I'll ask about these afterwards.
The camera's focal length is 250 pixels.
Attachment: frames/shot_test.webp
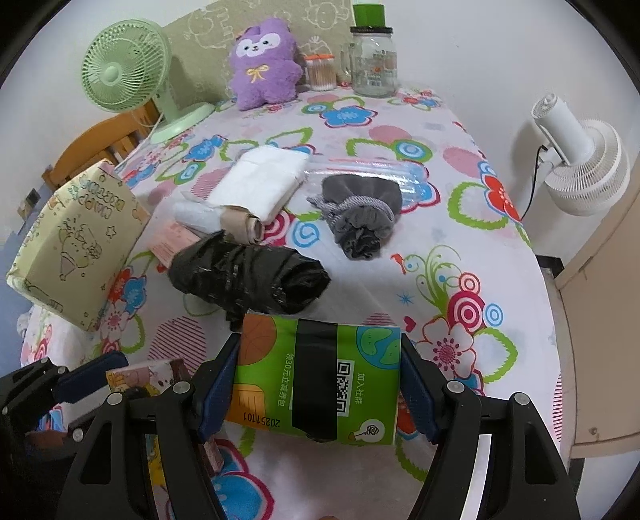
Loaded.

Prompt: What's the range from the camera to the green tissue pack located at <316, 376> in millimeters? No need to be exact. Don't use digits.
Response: Ninety-five millimetres.

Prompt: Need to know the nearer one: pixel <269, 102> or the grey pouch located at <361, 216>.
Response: The grey pouch located at <361, 216>.

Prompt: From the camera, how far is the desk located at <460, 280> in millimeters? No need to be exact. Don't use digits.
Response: One hundred fifty-three millimetres.

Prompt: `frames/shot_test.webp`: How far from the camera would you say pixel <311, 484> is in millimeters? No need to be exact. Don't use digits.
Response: One hundred millimetres.

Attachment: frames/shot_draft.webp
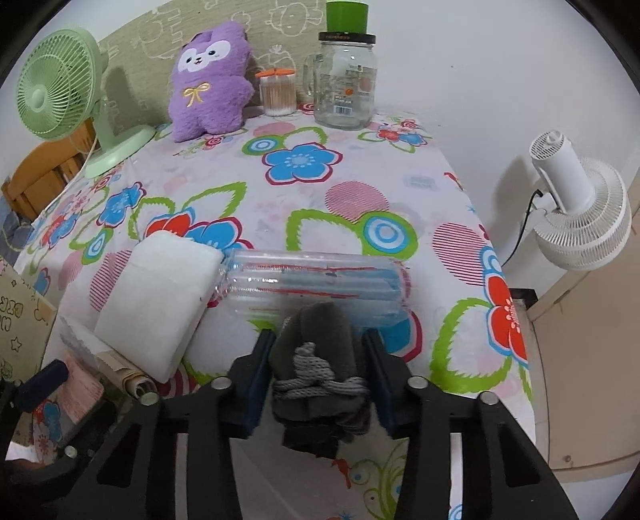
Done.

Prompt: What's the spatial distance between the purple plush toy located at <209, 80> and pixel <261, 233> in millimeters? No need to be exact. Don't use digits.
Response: Two hundred seventy-seven millimetres.

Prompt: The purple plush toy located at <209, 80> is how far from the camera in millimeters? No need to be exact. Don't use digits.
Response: Two hundred forty-five millimetres.

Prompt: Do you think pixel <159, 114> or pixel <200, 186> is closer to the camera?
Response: Pixel <200, 186>.

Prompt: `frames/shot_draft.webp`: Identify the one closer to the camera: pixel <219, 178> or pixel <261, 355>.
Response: Pixel <261, 355>.

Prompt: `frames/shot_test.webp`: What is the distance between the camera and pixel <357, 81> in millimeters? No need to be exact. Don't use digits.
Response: Three hundred thirty-nine millimetres.

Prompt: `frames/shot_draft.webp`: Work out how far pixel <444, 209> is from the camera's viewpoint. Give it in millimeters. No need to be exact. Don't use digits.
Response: Two hundred one millimetres.

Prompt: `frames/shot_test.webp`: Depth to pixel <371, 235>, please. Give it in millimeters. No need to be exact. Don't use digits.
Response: One hundred fifty-four millimetres.

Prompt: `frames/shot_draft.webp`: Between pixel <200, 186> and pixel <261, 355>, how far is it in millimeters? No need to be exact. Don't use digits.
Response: Two hundred three millimetres.

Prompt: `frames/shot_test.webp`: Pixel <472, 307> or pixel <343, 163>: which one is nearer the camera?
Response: Pixel <472, 307>.

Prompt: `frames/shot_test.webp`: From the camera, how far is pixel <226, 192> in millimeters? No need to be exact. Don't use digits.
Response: One hundred ninety-eight millimetres.

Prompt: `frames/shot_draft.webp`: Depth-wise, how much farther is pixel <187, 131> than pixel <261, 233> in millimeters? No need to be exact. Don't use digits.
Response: One hundred seven millimetres.

